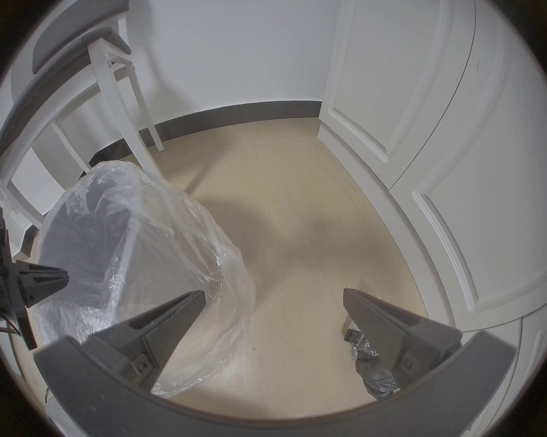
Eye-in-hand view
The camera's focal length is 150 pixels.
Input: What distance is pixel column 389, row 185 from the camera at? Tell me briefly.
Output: Maybe 0.316 m.
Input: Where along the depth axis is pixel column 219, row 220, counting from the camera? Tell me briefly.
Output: Looks like 0.368 m.
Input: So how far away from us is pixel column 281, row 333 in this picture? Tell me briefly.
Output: I'd estimate 0.245 m.
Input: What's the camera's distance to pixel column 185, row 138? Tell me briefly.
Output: Pixel column 185, row 138 sits about 0.573 m away.
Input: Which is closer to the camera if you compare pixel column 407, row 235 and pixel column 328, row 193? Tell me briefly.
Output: That would be pixel column 407, row 235.
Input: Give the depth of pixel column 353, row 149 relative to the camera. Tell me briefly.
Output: Its depth is about 0.405 m.
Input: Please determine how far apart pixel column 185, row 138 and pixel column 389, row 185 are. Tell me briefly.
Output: Close to 0.787 m.
